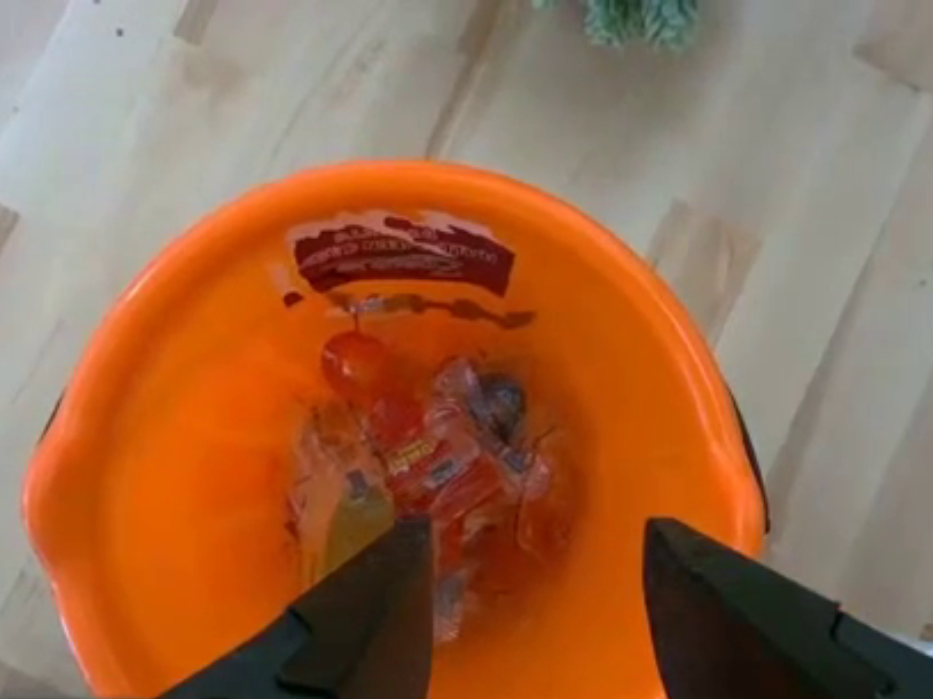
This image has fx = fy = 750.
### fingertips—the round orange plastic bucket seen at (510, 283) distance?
About 12 cm from the round orange plastic bucket seen at (510, 283).

